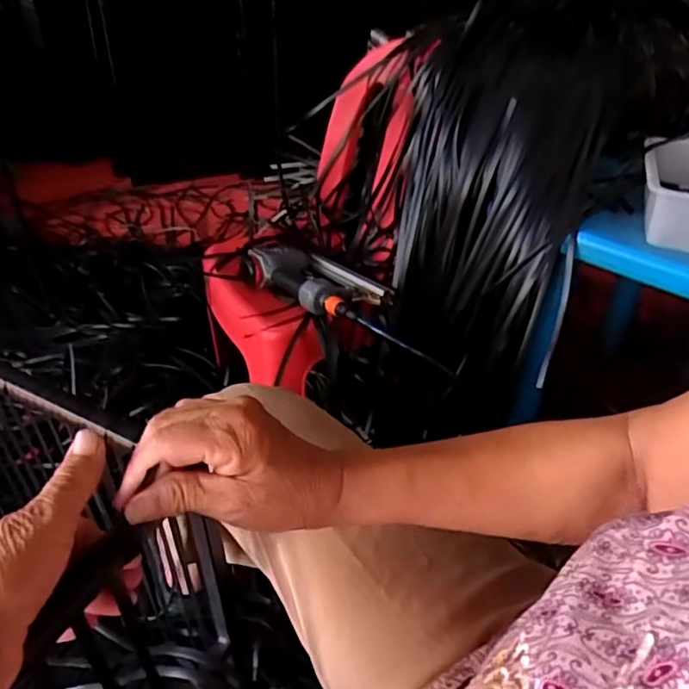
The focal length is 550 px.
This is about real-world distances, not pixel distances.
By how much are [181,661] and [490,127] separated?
2.335ft

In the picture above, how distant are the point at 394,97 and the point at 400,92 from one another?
0.055ft

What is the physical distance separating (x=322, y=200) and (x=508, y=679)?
0.97 metres

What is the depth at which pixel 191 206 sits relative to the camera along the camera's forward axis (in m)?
2.06

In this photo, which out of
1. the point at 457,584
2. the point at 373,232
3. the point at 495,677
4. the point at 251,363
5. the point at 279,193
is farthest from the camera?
the point at 279,193

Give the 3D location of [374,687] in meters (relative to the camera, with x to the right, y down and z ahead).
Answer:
(0.021, 0.240, 0.387)

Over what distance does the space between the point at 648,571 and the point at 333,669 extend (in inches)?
11.25

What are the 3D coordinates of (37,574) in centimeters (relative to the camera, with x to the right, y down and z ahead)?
(-14.1, 10.6, 25.3)

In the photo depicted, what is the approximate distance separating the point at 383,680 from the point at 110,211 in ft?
6.58

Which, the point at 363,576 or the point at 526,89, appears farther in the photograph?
the point at 526,89

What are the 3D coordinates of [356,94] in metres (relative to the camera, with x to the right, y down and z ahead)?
(0.020, -0.425, 0.941)

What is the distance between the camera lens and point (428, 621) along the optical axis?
388mm

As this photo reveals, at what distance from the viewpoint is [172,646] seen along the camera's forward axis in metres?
0.53

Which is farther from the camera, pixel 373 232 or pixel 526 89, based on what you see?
pixel 373 232

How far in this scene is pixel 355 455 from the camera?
1.163 feet

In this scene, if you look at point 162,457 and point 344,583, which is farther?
point 344,583

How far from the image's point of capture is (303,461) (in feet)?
1.05

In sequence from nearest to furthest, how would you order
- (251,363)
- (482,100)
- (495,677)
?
(495,677)
(482,100)
(251,363)

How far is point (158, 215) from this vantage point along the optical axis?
1.98 meters

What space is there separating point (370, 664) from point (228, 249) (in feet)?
2.58

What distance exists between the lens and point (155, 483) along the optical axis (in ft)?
0.99

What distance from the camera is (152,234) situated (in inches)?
73.35

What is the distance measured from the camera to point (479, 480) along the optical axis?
0.34 m
